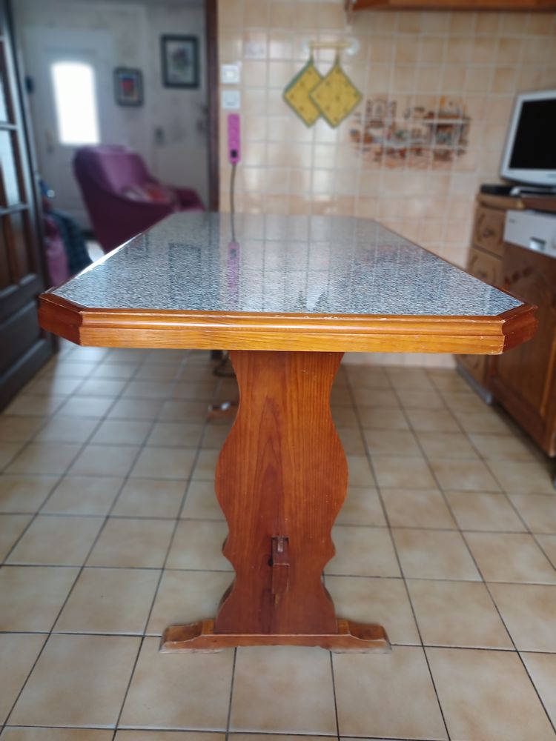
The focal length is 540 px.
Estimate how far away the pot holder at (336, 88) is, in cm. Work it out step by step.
Edge pixels: (337, 56), (333, 128)
Real size ~ 30.3 cm
Size in the image = sqrt((337 - 333)**2 + (128 - 56)**2) = 72 px
Depth = focal length * real size / size in the image = 540 * 30.3 / 72 = 227.2 cm
